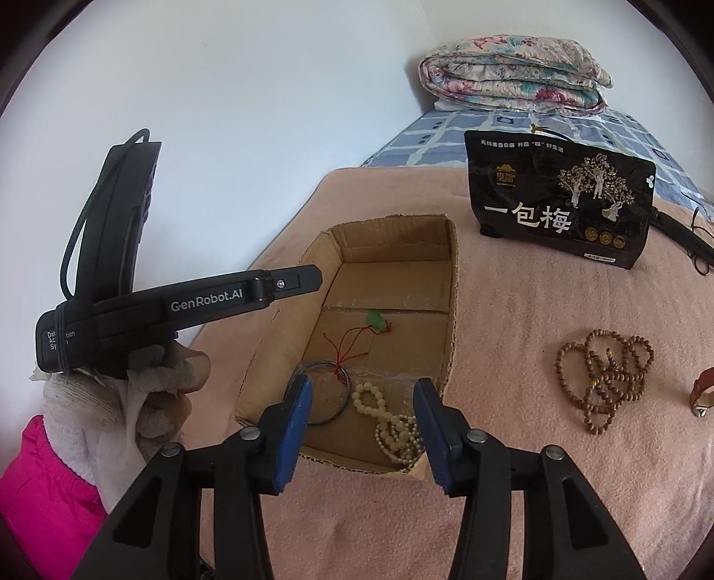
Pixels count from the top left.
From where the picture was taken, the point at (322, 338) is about 31.2 cm away.
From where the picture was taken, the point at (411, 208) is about 42.7 cm away.
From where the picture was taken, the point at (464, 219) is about 36.9 cm away.
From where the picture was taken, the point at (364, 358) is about 27.9 cm away.
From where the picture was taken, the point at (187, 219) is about 36.9 cm away.
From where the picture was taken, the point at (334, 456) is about 21.9 cm away.
